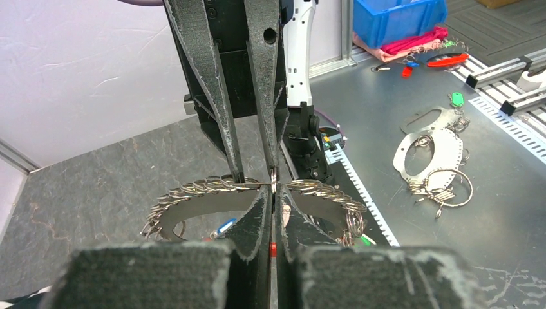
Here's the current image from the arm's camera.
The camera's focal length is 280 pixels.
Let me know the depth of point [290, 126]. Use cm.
55.4 centimeters
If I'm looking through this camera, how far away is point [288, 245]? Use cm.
7.3 centimeters
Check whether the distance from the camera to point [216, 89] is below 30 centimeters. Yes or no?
yes
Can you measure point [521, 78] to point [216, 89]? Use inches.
32.4 inches
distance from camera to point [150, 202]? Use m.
0.653 meters
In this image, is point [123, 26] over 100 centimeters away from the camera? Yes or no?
no
